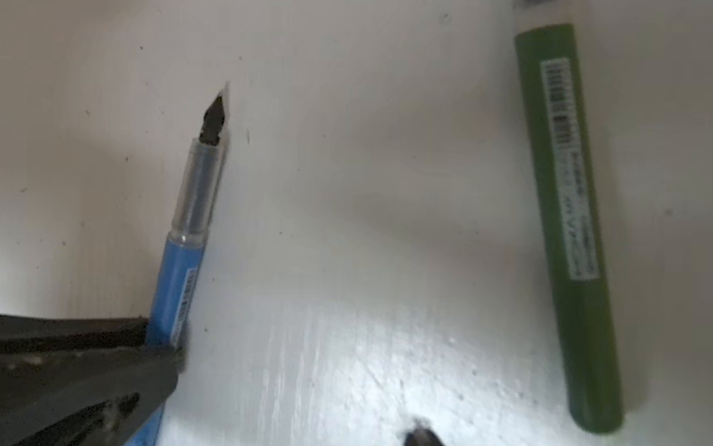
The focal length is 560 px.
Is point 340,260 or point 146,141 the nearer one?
point 340,260

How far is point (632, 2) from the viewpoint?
0.124 meters

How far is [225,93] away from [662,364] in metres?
0.125

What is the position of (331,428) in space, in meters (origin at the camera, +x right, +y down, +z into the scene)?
(-0.009, 0.052, 0.165)

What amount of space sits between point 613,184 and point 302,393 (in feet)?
0.314

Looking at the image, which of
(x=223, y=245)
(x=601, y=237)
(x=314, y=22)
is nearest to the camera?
(x=601, y=237)

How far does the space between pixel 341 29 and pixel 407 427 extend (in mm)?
100

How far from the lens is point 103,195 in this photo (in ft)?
0.626

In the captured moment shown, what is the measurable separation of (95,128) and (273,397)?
10.7cm

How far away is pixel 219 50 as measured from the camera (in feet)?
0.540

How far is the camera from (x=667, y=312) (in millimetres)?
131

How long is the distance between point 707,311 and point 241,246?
0.112 m

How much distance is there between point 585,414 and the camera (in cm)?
13.2

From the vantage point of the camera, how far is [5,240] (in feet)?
0.712

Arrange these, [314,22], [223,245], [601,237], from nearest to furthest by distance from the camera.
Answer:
[601,237]
[314,22]
[223,245]

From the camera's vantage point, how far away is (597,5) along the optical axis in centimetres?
12.7

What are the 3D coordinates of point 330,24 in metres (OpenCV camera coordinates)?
(-0.008, -0.052, 0.150)

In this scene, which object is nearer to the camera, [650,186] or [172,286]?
[650,186]

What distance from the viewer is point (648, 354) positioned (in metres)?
0.133

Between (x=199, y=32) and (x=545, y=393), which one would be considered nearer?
(x=545, y=393)

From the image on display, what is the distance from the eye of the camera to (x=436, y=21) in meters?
0.139

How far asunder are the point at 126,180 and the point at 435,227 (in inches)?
4.24

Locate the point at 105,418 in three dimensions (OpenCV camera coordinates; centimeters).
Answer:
(-7.6, 5.4, 16.4)
